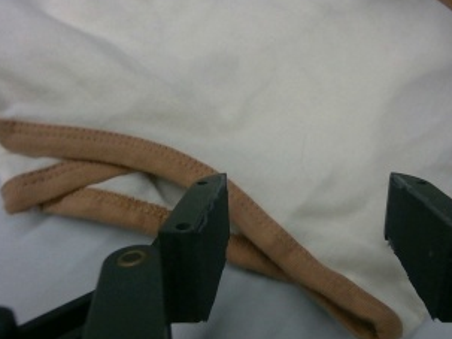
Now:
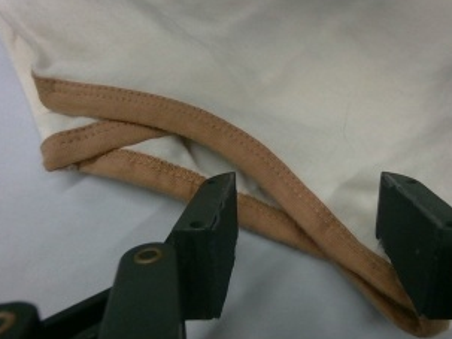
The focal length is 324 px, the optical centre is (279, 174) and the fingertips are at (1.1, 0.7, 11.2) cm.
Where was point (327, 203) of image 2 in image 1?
[288, 230]
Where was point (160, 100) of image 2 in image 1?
[125, 139]
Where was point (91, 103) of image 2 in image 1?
[55, 143]
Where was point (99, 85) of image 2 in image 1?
[62, 126]
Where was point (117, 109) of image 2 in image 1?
[81, 149]
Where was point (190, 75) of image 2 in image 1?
[154, 113]
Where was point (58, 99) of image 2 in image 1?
[19, 140]
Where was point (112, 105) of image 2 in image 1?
[77, 144]
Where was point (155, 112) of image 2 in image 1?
[121, 151]
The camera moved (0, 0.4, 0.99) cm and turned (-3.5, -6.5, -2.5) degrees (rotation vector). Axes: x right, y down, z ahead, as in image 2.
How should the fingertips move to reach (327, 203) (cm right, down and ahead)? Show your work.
In image 1: (288, 230)
Lens distortion: small
Without the rotation = (288, 230) rotated by (3.5, 6.5, 2.5) degrees = (323, 211)
Disparity in y = 211 - 203 = 8 px, too small to triangulate
Estimated depth ≈ 11.8 cm
Right of the camera = (x - centre x) · depth / focal length = (327 - 279) · 11.8 / 324 = 1.7 cm
Down from the camera = (y - centre y) · depth / focal length = (203 - 174) · 11.8 / 324 = 1.1 cm
Offset = (right, down, depth) - fingertips = (1.7, 1.1, 11.8) - (1.1, 0.7, 11.2) = (0.6, 0.4, 0.6) cm
Would closing now pinch that exact spot? yes
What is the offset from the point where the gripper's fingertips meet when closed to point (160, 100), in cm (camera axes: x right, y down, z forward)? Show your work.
In image 1: (125, 139)
Lens distortion: small
Without the rotation = (125, 139) rotated by (3.5, 6.5, 2.5) degrees = (169, 115)
Disparity in y = 115 - 100 = 15 px
Pixels from centre = 115 - 174 = -59 px
Depth = (focal length · move down - pixels from centre · move ahead) / disparity = (324 · 0.4 - (-59) · 0.99) / 15 = (129.6 - (-58.41)) / 15 = 188.01 / 15 = 12.5 cm
Right of the camera = (x - centre x) · depth / focal length = (160 - 279) · 12.5 / 324 = -4.6 cm
Down from the camera = (y - centre y) · depth / focal length = (100 - 174) · 12.5 / 324 = -2.9 cm
Offset = (right, down, depth) - fingertips = (-4.6, -2.9, 12.5) - (1.1, 0.7, 11.2) = (-5.7, -3.6, 1.3) cm
Would closing now pinch that exact spot? no
